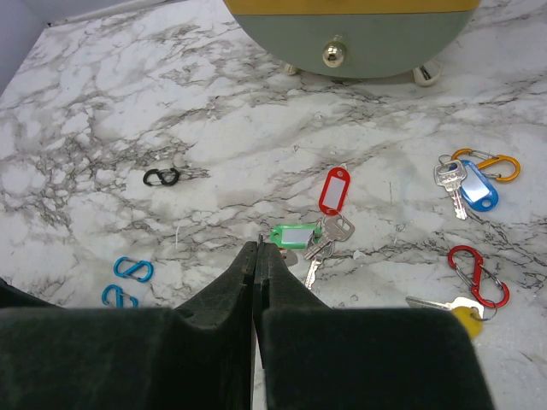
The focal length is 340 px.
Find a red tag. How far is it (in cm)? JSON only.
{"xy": [337, 184], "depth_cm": 31.8}
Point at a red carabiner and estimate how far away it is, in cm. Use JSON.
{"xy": [473, 284], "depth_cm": 24.4}
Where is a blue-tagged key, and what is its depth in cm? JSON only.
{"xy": [479, 192], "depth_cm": 27.1}
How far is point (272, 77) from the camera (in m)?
0.414
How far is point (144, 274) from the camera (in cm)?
36.0
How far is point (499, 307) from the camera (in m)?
0.239
